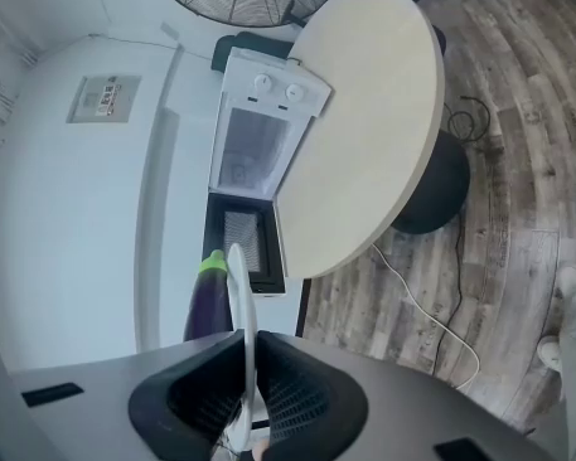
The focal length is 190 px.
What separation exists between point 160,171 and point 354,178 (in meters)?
1.419

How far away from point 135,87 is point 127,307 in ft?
5.611

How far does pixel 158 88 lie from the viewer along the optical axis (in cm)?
105.3

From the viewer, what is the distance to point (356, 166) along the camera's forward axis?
35.0cm

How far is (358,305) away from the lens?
1.215 metres

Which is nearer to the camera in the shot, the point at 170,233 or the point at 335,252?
the point at 335,252

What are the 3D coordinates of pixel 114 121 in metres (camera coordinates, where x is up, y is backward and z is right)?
(0.843, -0.938, -1.240)

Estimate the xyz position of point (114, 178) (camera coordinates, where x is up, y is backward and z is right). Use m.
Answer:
(0.382, -0.953, -1.173)

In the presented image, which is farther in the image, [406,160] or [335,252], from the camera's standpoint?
[335,252]

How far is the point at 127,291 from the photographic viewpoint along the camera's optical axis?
100.1 cm

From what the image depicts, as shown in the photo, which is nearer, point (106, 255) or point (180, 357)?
point (180, 357)

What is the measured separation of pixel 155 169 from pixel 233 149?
865mm

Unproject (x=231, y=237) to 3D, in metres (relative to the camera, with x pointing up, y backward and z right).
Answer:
(-0.021, -0.569, -0.175)

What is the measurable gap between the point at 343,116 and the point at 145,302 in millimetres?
1633

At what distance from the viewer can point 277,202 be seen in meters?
0.705

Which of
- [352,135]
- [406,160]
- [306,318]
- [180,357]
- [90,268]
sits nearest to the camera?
[180,357]

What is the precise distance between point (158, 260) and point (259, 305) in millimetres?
912

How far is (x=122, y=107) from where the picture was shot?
0.959 metres

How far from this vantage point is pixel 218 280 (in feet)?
0.478

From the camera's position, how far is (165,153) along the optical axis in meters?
1.220

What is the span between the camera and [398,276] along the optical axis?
99.3cm

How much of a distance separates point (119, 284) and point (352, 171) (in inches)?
59.25

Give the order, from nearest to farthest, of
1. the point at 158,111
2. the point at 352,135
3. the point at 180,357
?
the point at 180,357, the point at 352,135, the point at 158,111
